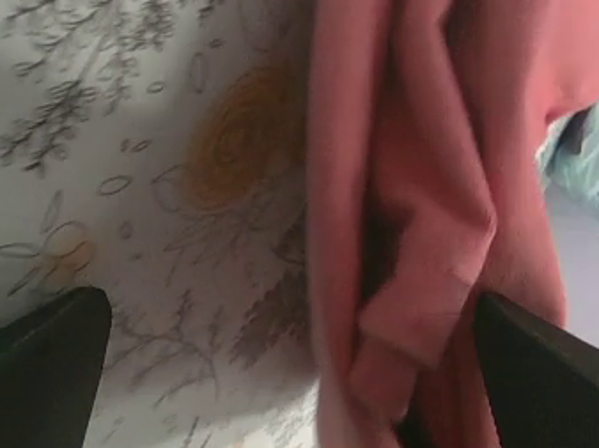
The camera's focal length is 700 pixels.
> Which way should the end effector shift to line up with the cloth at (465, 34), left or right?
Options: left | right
right
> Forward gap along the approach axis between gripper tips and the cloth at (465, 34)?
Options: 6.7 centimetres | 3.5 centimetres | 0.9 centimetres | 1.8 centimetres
3.5 centimetres
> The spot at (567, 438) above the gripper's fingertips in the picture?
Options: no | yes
no
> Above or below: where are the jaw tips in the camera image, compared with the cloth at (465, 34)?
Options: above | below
below
